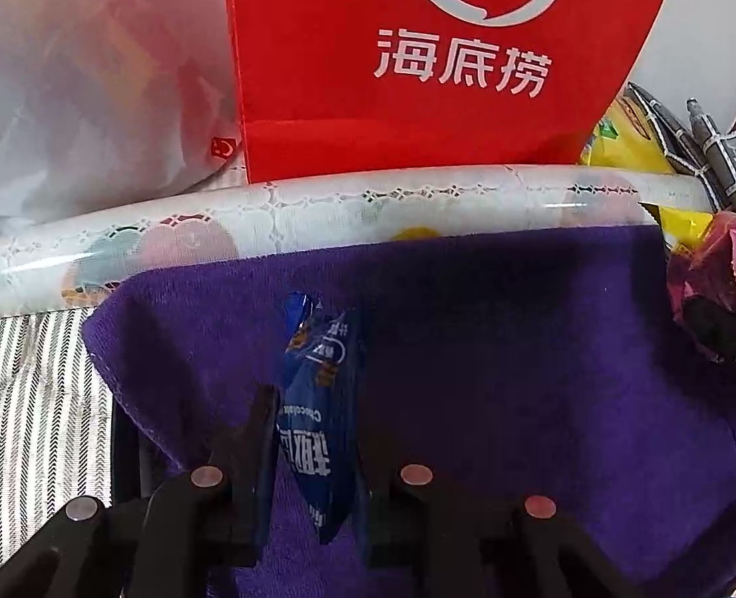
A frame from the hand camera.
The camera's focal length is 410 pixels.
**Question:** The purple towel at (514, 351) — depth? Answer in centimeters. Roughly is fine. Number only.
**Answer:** 18

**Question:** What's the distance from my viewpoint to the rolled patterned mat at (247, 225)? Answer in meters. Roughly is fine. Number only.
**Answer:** 0.16

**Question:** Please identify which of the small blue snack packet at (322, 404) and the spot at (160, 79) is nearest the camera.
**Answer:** small blue snack packet at (322, 404)

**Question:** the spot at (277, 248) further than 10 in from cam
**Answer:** Nope

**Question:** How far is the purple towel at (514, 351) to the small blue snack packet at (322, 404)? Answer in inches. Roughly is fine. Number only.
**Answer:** 5

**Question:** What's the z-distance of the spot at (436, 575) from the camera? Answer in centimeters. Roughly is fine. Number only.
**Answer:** 5

